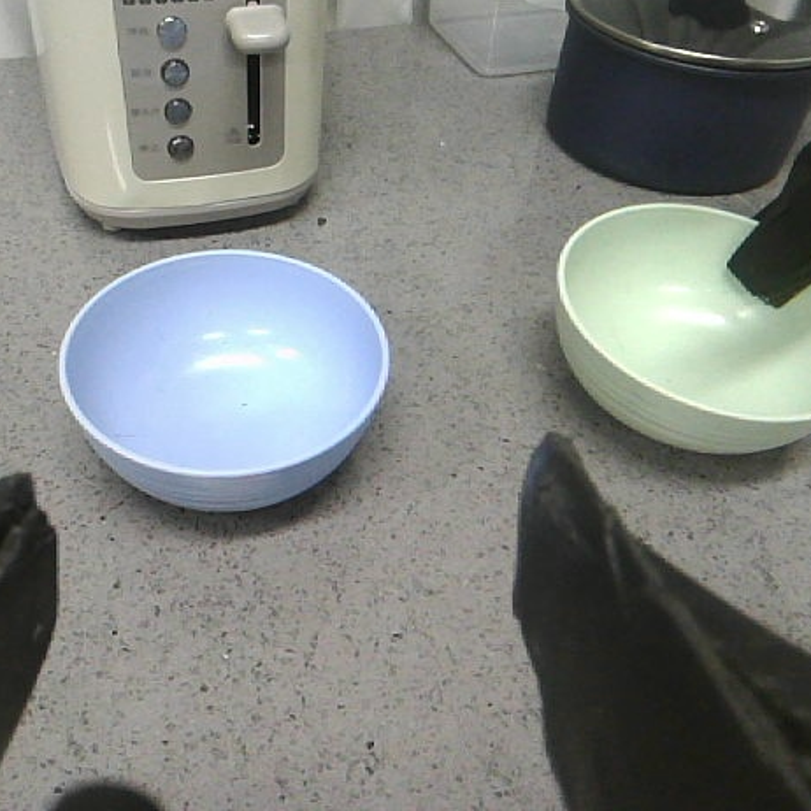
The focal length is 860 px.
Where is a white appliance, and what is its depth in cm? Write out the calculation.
Pixel: (185, 72)
Edge pixels: (46, 98), (320, 98)
Apparent size = 320 − 46 = 274 px
Actual size ≈ 14.5 cm
Depth = focal length × actual size ÷ apparent size = 860 × 14.5 ÷ 274 = 45.5 cm
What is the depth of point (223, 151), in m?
0.465
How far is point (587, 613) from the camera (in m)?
0.099
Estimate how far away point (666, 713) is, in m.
0.081
